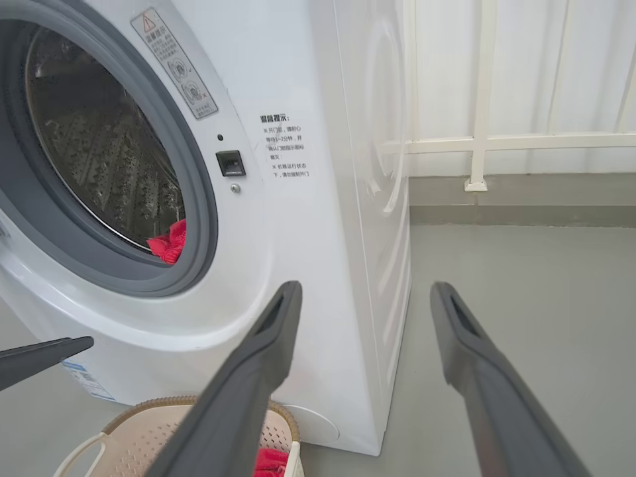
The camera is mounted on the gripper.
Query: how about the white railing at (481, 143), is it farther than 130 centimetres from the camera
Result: No
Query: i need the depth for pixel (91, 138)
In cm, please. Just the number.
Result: 54.1
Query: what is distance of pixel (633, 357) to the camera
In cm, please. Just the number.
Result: 49.9
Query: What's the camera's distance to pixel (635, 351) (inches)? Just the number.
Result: 19.9
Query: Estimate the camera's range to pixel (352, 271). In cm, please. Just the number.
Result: 28.4
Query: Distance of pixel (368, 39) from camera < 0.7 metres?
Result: Yes
